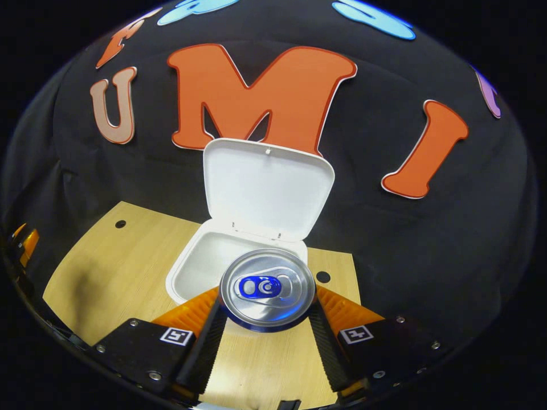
Input: Find the distance between the lid at (269, 181) and the camera.
Output: About 24.9cm
Input: Determine whether the lid at (269, 181) is wider than 40cm. Reply YES or NO.
Output: NO
